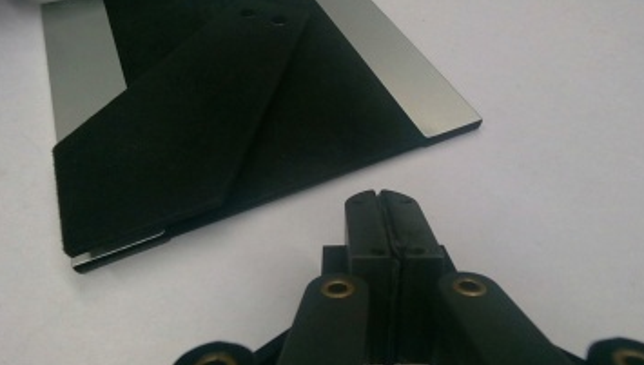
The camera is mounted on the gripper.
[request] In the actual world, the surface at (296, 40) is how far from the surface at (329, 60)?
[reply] 0.02m
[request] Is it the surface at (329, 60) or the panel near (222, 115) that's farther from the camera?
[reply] the surface at (329, 60)
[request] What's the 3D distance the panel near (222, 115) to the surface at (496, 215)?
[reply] 0.11m
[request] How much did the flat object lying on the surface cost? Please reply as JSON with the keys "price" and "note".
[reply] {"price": null, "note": "The photo doesn't show what it cost, so I can't tell."}
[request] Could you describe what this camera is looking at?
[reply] A flat black piece with silvery strips along its sides lies on a plain, pale surface, partly cut off by the top of the frame. In the foreground at the bottom, a black gripper with brass-coloured rings at its joints points toward it.
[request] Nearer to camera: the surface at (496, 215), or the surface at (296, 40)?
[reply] the surface at (496, 215)
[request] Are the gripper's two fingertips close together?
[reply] Yes, the two fingertips are almost touching.
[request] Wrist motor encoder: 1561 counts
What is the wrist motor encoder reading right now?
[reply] It reads 1561 counts.
